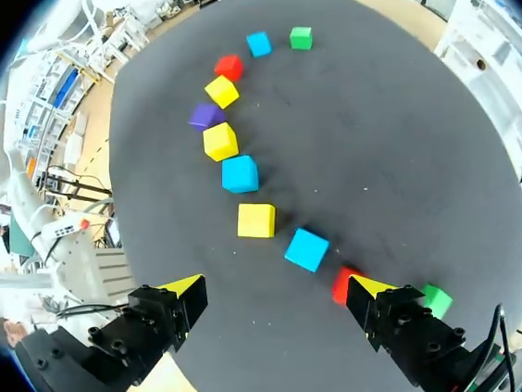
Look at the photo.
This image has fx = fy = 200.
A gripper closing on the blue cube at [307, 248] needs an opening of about 3 cm.
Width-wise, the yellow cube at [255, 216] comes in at 3 cm.
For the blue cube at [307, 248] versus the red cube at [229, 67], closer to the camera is the blue cube.
